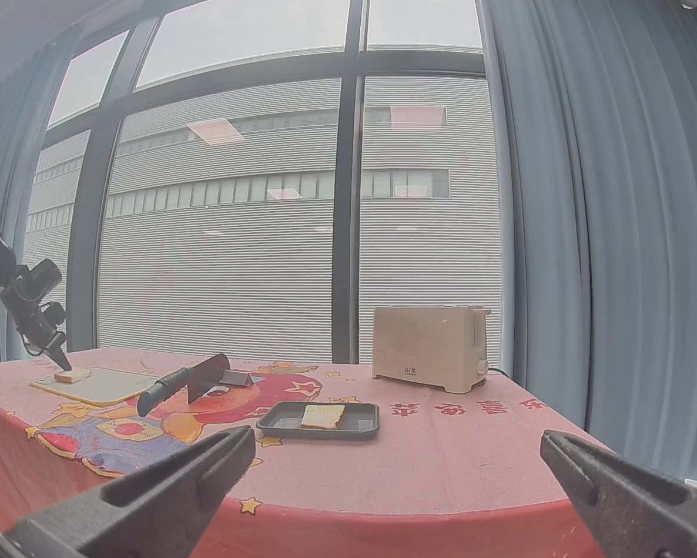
<question>How much is the distance from point x=351, y=133 to point x=174, y=374?
a. 62.8 centimeters b. 172.0 centimeters c. 104.0 centimeters</question>
<answer>c</answer>
<question>Between point x=351, y=133 and point x=245, y=16, which is further from where the shot was taken?
a. point x=245, y=16 b. point x=351, y=133</question>
<answer>a</answer>
<question>Depth estimate for point x=421, y=264, please.
a. 239.4 centimeters b. 114.3 centimeters c. 501.2 centimeters d. 1049.4 centimeters</question>
<answer>b</answer>
<question>Tell me the distance between point x=315, y=268 and point x=245, y=16.
a. 1161.6 centimeters b. 291.4 centimeters c. 581.8 centimeters d. 145.9 centimeters</question>
<answer>d</answer>
<question>How much distance separates the camera from point x=315, y=268?
a. 124.2 centimeters b. 192.2 centimeters</question>
<answer>a</answer>
